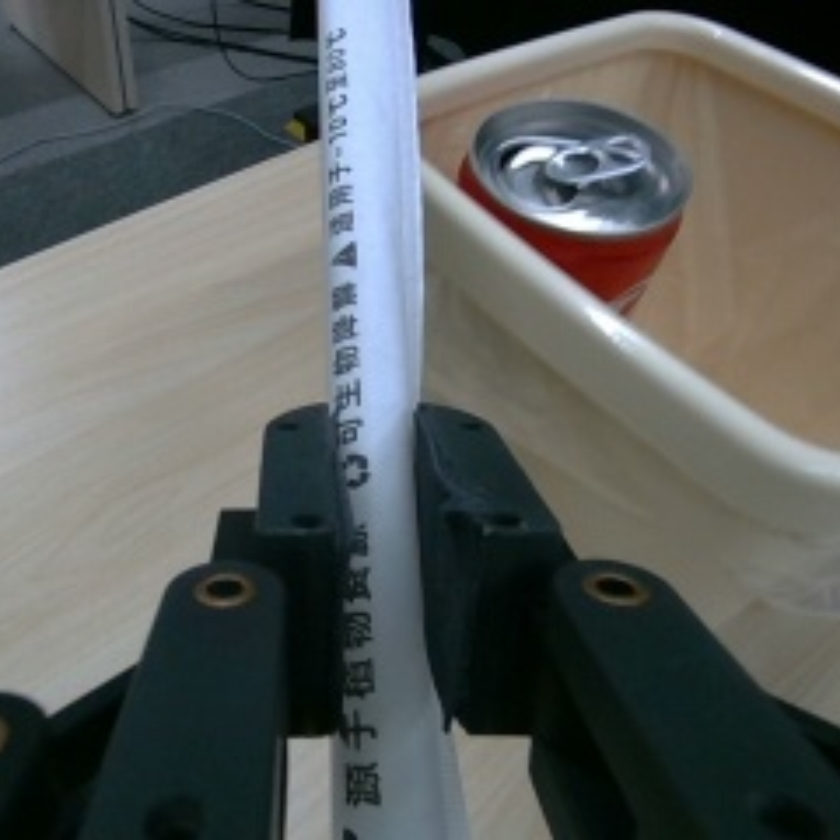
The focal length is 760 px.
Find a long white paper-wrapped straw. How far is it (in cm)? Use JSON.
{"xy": [393, 771], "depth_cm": 8.4}
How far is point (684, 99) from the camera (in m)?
0.27
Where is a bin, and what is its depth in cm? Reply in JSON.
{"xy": [761, 428], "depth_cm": 14.4}
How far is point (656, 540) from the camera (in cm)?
18.1
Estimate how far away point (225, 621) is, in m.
0.07
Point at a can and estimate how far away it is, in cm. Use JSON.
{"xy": [575, 173], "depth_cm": 18.5}
